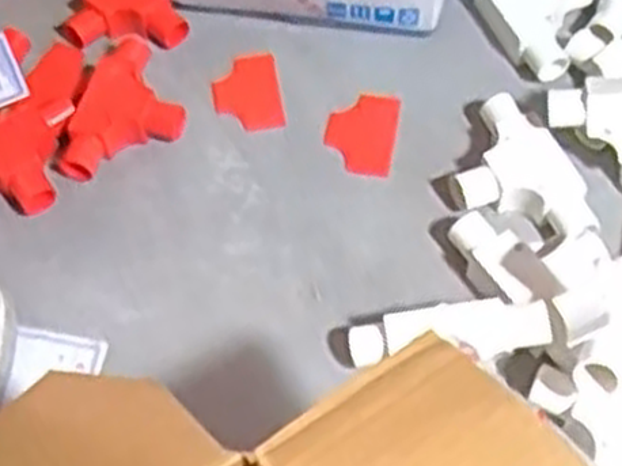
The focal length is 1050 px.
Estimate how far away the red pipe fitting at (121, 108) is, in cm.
72.6
